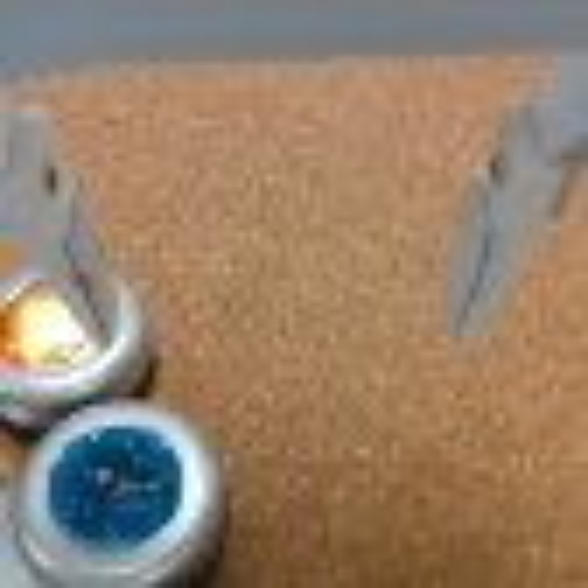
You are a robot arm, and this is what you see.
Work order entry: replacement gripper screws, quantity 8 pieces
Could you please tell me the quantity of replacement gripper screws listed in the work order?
The work order lists 8 pieces.
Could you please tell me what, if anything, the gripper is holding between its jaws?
Nothing, its jaws are open
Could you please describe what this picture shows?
Two open grey gripper fingers are seen above a speckled tan surface, with two round silver objects at the lower left, one with a blue centre and one with a bright orange centre.
which of the spot at (59, 332) and point (444, 150) does the camera see from farther away
Format: JSON
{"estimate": "point (444, 150)"}
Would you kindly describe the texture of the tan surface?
Grainy and speckled, like cork
Could you check which is nearer to the camera, point (136, 311) or point (38, 458)? Format: JSON
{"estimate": "point (38, 458)"}
